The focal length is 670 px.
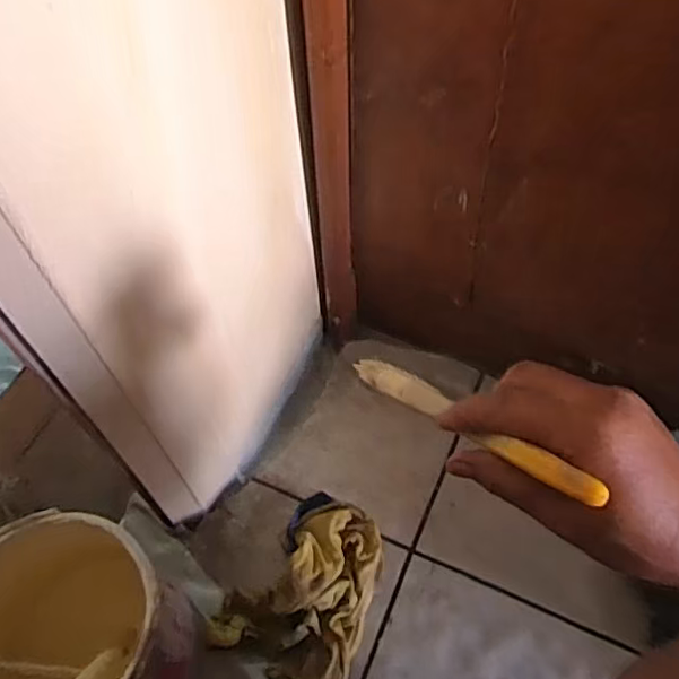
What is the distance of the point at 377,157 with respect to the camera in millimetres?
605

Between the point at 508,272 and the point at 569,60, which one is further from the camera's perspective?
the point at 508,272

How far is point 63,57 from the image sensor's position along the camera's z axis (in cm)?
31.0

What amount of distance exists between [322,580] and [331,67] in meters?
0.48

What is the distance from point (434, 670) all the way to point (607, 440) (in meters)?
0.48

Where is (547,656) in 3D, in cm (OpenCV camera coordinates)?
(21.0, 32.2, 67.4)

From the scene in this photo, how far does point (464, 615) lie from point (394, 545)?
0.10 meters

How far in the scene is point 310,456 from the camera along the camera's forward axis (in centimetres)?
79.8

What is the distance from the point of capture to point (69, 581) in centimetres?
74.5

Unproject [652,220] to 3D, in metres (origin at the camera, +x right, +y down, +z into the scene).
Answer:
(0.238, -0.090, 0.518)

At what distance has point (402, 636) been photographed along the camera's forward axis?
2.247 feet

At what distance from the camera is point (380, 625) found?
0.69 m

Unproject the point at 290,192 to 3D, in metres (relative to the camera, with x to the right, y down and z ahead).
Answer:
(-0.046, -0.139, 0.635)

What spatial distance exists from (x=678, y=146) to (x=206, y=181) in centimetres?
32.0

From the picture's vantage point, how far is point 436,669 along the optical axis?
66.6cm

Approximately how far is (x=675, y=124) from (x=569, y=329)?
10.30 inches

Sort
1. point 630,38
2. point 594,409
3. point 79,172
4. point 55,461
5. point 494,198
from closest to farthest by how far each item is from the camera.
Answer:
point 594,409 → point 79,172 → point 630,38 → point 494,198 → point 55,461

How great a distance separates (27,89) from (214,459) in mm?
476

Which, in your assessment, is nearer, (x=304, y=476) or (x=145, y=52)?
(x=145, y=52)

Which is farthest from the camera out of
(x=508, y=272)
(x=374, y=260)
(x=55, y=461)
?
(x=55, y=461)

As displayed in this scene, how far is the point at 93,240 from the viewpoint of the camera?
378 millimetres

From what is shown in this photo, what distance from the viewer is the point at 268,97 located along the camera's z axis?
0.53m

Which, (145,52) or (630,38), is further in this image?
(630,38)
